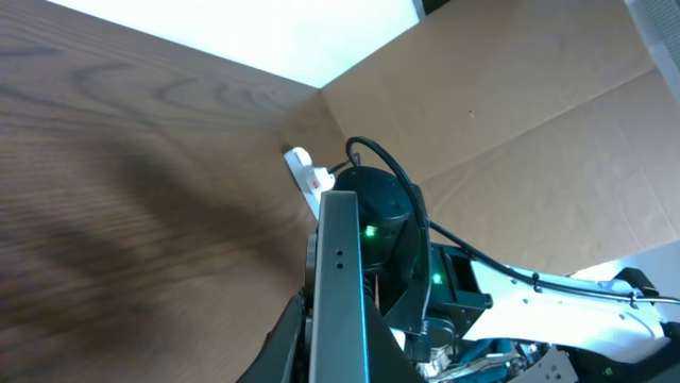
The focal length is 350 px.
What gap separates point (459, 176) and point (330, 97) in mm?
465

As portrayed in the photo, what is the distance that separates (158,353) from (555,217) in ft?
3.173

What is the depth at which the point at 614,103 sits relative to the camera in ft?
2.744

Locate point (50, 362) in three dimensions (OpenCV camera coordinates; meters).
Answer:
(-0.209, 0.122, 0.244)

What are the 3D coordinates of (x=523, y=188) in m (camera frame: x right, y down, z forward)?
(0.496, -0.008, 0.945)

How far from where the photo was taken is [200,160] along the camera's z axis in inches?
18.77

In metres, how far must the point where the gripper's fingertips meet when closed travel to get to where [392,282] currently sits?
0.133

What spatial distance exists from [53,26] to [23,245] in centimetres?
25.2

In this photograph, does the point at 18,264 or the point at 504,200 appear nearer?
the point at 18,264

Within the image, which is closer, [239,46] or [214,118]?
[214,118]

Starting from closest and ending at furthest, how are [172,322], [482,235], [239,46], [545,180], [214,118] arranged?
[172,322] → [214,118] → [239,46] → [545,180] → [482,235]

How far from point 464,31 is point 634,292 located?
81.3 cm

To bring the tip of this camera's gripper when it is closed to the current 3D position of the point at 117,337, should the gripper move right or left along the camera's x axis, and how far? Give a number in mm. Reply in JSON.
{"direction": "left", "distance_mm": 189}

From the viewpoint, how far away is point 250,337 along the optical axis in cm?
41.2

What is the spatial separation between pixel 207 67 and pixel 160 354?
0.468m

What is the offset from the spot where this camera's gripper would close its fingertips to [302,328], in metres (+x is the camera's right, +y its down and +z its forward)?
(-0.008, -0.004, -0.020)

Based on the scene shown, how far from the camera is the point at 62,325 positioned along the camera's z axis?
25.9 centimetres

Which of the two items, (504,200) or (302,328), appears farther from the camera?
(504,200)

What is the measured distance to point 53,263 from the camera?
272 millimetres

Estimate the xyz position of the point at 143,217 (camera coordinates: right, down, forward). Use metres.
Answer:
(-0.208, 0.027, 0.360)

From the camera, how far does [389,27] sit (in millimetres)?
930

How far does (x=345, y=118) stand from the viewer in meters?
1.097

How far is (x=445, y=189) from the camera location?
102.5 centimetres

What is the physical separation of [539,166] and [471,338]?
2.618 feet

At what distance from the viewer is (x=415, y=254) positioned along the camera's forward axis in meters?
0.214

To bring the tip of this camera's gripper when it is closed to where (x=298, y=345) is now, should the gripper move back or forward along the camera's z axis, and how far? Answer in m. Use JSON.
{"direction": "back", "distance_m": 0.026}

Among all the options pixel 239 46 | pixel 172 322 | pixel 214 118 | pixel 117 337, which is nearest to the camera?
pixel 117 337
